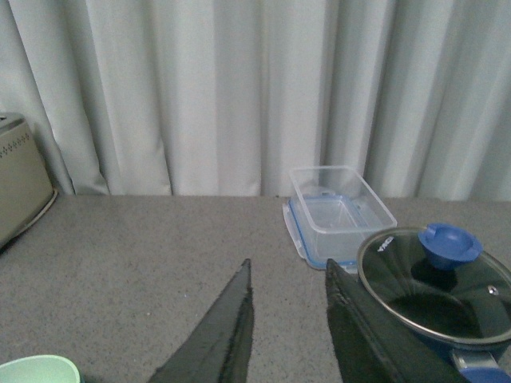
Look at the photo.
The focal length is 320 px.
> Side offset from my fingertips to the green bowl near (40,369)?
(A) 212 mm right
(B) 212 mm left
(B)
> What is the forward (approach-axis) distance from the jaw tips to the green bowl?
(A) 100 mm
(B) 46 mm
(A)
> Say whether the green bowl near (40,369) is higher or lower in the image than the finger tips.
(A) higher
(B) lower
(B)
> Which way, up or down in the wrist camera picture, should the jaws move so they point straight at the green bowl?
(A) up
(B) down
(B)
